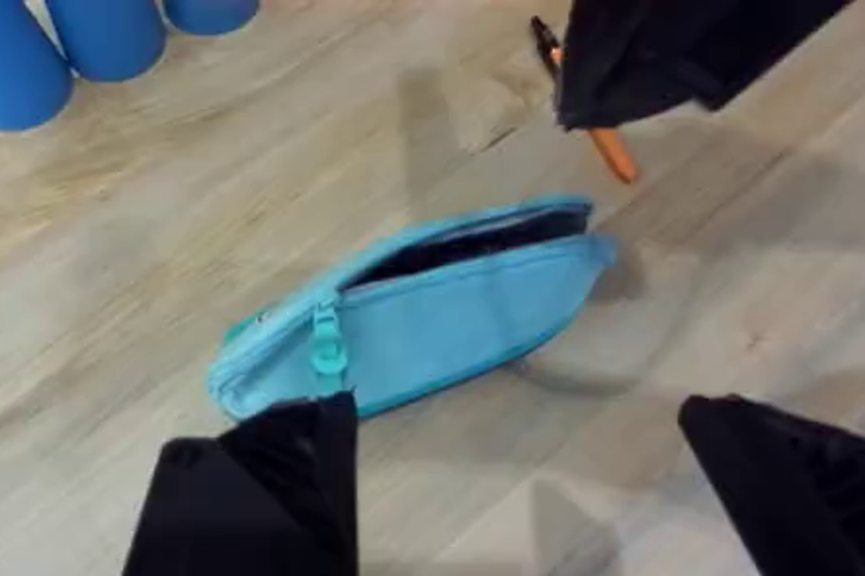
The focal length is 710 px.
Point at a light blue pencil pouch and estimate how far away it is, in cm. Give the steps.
Location: (467, 289)
Endpoints: (211, 394), (605, 236)
Span in pixels = sqrt((605 - 211)^2 + (394 - 236)^2) = 424 px
Real span: about 22.4 cm
Depth = focal length * real span / span in pixels = 710 * 22.4 / 424 = 37.5 cm
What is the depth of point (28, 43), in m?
0.456
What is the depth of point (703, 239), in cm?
46.5
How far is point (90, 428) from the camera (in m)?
0.423
